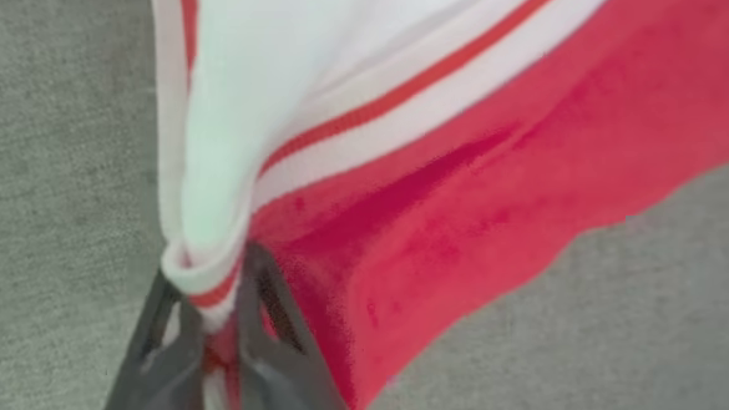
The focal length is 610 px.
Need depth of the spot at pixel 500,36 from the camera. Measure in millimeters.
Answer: ~134 millimeters
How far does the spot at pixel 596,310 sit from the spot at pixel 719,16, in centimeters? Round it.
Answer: ~8 centimeters
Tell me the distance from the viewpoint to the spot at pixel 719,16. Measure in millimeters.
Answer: ~153 millimeters
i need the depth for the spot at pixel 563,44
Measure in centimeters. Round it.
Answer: ~14 centimeters
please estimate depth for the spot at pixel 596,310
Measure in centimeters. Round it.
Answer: ~18 centimeters
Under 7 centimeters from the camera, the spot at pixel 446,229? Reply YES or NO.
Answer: NO
